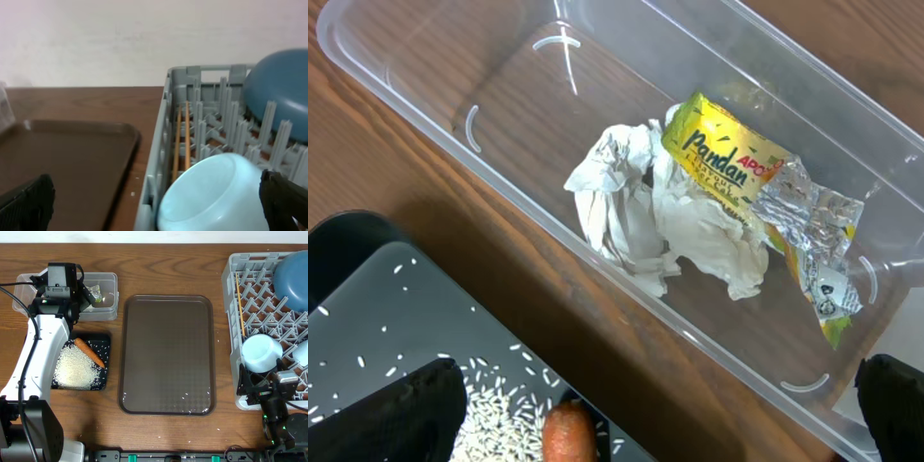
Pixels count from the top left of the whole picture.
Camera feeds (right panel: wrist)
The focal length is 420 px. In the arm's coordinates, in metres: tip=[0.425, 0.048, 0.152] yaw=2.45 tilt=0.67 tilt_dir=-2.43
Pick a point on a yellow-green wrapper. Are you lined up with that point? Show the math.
Yellow-green wrapper: pixel (739, 160)
Going straight down, the gripper lands at: (621, 340)
Offset right in the picture: about 0.063 m
Offset up in the picture: about 0.103 m
Picture right, in the arm's axes = (cos(yaw), sin(yaw)) = (cos(2.45), sin(2.45)) = (-0.770, 0.638)
Picture up, in the arm's axes = (-sin(yaw), cos(yaw)) = (-0.638, -0.770)
Move = offset right * picture right + offset up * picture up = 0.063 * (-0.770, 0.638) + 0.103 * (-0.638, -0.770) = (-0.114, -0.039) m
Goal = tip + move = (0.425, 0.048) + (-0.114, -0.039) = (0.311, 0.009) m
Distance to move = sqrt((-0.114)^2 + (-0.039)^2) = 0.120 m
Lined up (within 0.02 m)? 0.120 >= 0.02, so no
